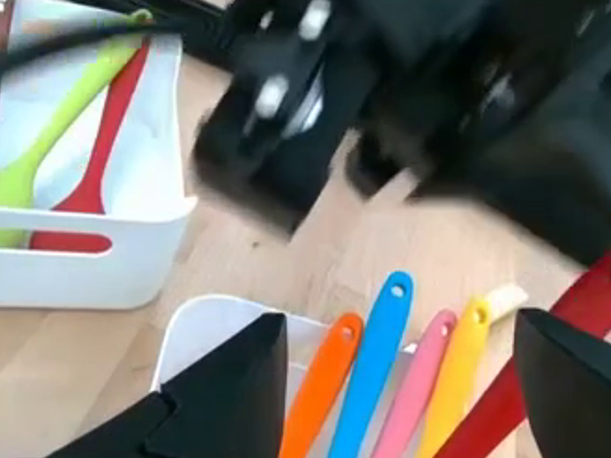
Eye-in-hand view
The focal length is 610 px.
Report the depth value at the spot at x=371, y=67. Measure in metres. 0.138 m.
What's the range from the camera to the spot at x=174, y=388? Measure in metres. 0.076 m.
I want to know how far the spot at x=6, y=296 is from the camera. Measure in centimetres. 31.9 cm.
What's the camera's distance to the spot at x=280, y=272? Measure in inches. 16.0 in.
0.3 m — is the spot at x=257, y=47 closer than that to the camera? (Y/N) Y.
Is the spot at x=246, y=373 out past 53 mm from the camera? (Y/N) Y.
